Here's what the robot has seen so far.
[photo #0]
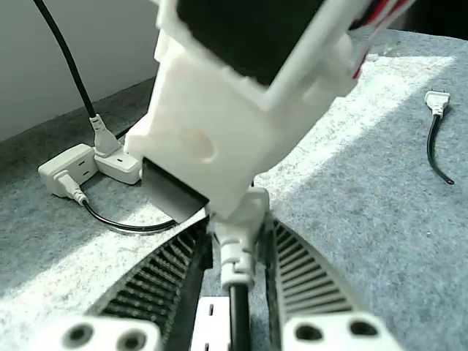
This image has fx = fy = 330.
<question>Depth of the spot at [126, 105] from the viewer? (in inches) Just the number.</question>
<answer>19.6</answer>
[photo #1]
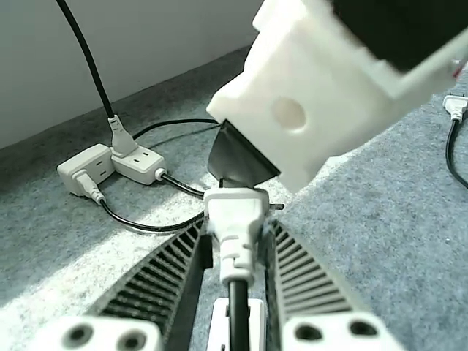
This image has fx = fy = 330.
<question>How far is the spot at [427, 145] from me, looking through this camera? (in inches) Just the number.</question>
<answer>14.1</answer>
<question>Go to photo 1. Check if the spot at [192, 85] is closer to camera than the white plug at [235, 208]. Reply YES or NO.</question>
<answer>NO</answer>
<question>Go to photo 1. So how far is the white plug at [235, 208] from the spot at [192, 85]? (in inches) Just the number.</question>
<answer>18.3</answer>
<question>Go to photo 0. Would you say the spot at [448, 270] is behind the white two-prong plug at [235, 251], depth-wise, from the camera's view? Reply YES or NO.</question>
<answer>YES</answer>
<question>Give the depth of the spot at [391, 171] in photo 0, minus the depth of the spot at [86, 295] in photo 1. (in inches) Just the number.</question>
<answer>3.6</answer>
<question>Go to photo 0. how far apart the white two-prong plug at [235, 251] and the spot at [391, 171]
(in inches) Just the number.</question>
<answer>10.8</answer>
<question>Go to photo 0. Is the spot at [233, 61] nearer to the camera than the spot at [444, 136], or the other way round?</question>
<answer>spot at [233, 61]</answer>
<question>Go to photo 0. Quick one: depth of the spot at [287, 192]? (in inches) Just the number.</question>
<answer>12.7</answer>
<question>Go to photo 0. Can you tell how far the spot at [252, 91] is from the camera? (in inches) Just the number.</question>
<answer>3.5</answer>
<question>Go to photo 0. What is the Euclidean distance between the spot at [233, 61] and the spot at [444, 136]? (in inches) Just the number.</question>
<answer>14.8</answer>
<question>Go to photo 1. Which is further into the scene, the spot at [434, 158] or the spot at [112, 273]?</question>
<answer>spot at [434, 158]</answer>
